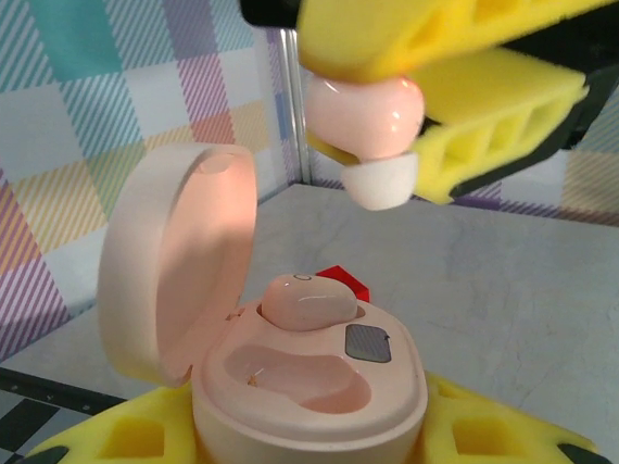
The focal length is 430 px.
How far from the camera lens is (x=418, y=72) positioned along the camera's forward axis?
0.093 meters

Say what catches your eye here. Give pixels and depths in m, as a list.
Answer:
- pink charging case [308,414]: 0.057 m
- seated earbud [308,300]: 0.087 m
- pink earbud [363,113]: 0.067 m

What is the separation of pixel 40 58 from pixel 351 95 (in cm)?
51.9

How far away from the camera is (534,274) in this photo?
19.18 inches

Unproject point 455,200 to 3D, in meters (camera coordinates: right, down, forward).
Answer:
(0.255, -0.055, 0.747)

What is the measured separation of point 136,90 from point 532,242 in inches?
21.82

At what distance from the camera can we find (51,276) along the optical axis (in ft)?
1.635

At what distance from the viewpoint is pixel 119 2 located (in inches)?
20.62

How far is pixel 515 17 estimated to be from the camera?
0.225ft

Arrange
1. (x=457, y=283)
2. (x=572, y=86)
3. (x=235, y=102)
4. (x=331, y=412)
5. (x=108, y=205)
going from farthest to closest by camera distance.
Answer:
(x=235, y=102)
(x=108, y=205)
(x=457, y=283)
(x=572, y=86)
(x=331, y=412)

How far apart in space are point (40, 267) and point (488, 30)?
1.783 ft

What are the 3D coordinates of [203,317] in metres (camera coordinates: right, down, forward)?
(-0.022, 0.018, 0.089)

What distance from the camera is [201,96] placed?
0.654m

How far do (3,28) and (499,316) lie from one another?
0.577m

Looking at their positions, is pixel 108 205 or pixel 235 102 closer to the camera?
pixel 108 205

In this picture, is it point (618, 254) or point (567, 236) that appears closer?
point (618, 254)

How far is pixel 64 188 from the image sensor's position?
1.638 feet

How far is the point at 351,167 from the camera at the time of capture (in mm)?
73
